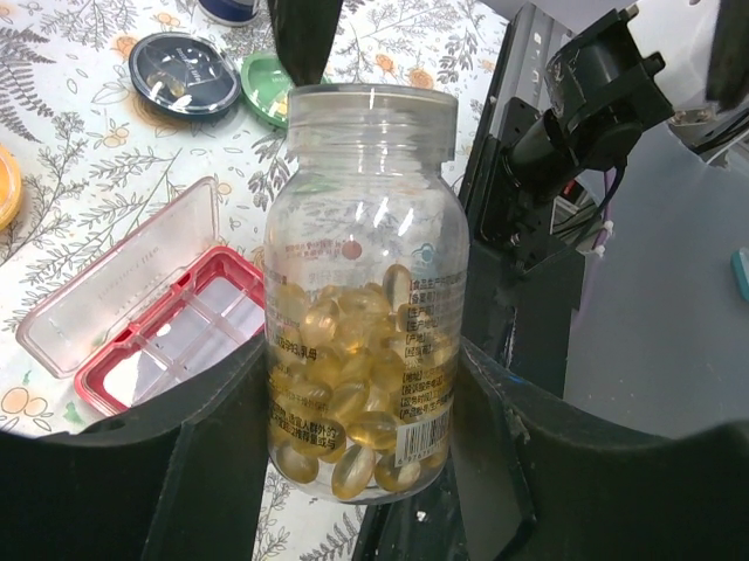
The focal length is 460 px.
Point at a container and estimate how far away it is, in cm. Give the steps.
Location: (368, 228)
Endpoints: (366, 85), (366, 503)
Size in pixels = 503 - 85 = 418 px
Real size ≈ 9.2 cm
Distance = focal length * real size / size in pixels = 460 * 9.2 / 418 = 10.1 cm
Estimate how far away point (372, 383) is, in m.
0.101
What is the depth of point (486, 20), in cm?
53.6
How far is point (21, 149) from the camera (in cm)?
27.6
